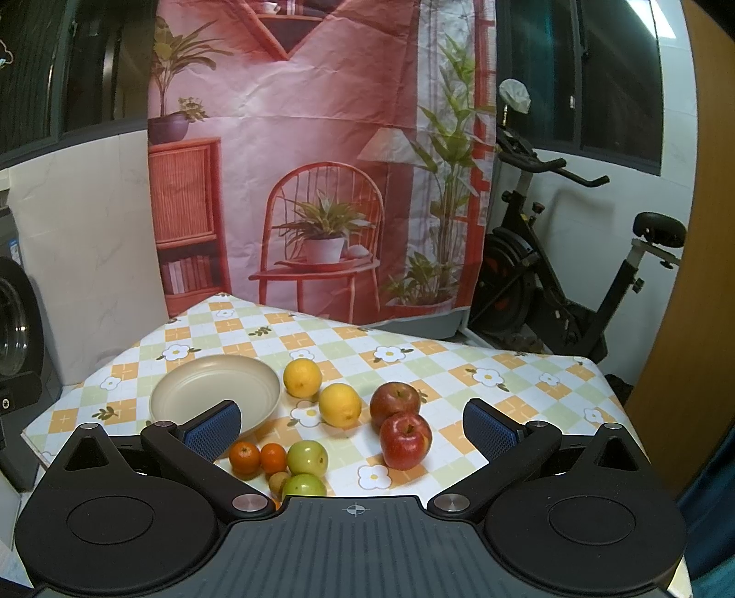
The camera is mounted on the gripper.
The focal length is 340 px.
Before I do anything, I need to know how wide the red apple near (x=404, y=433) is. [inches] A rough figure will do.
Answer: about 2 in
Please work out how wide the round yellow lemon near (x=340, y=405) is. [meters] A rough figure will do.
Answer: about 0.05 m
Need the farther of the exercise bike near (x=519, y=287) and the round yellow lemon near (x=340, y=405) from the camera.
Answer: the exercise bike
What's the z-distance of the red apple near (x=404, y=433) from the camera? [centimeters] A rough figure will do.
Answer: about 37 cm
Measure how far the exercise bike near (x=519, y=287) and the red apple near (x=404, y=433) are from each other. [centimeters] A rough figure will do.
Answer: about 121 cm
